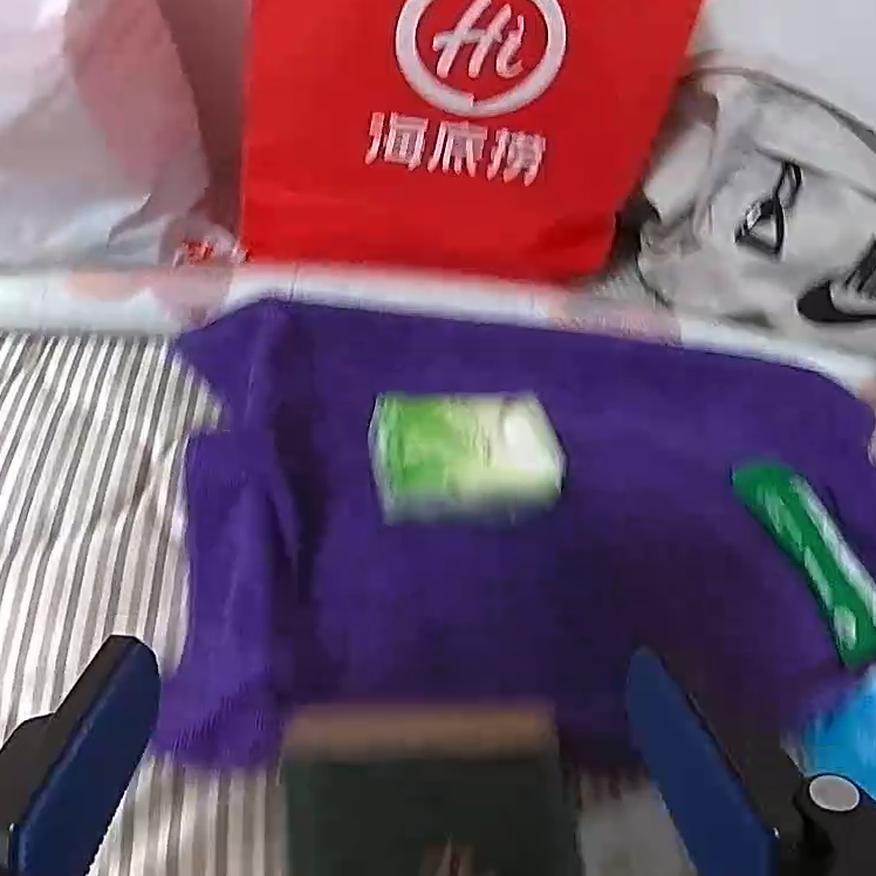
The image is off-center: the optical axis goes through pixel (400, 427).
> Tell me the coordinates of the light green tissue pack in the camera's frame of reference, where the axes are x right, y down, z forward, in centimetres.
(2.9, -0.4, 29.6)
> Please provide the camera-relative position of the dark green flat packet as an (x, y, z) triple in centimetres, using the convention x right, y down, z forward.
(21.8, 5.2, 32.5)
